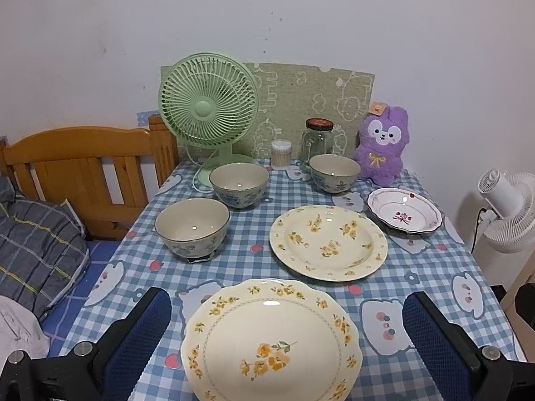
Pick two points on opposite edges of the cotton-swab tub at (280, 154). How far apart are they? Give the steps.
Real span ≈ 7.6 cm
Edge pixels: (281, 139), (281, 168)
Span in pixels = 168 - 139 = 29 px
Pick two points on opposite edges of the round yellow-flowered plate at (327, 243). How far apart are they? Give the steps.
Real span ≈ 20.5 cm
Edge pixels: (269, 239), (388, 248)
Span in pixels = √((388 - 269)² + (248 - 239)²) = 119 px
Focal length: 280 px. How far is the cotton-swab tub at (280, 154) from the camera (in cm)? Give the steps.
Distance from the camera = focal length × real span / span in pixels = 280 × 7.6 / 29 = 73.4 cm
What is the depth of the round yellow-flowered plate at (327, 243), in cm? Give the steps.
Distance from the camera = focal length × real span / span in pixels = 280 × 20.5 / 119 = 48.2 cm
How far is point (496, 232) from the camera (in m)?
0.71
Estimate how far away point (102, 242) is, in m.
0.88
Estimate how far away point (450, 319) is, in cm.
36.5
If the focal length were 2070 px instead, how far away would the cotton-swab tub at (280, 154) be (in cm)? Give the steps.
Distance from the camera = focal length × real span / span in pixels = 2070 × 7.6 / 29 = 542.5 cm
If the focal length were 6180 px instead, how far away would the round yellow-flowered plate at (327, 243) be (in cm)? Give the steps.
Distance from the camera = focal length × real span / span in pixels = 6180 × 20.5 / 119 = 1064.6 cm
